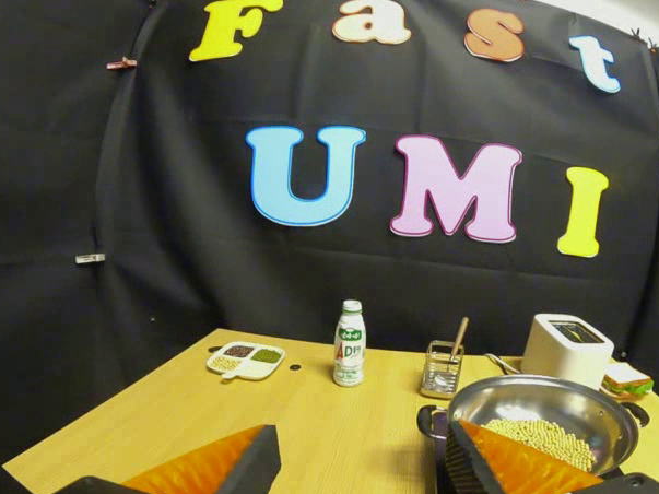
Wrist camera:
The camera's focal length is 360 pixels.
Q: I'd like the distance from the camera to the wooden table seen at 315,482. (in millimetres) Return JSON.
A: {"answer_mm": 382}
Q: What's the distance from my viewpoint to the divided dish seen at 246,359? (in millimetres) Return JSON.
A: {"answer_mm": 764}
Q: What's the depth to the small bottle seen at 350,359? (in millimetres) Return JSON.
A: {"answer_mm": 676}
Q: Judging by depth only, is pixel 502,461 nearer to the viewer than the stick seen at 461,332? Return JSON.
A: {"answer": true}
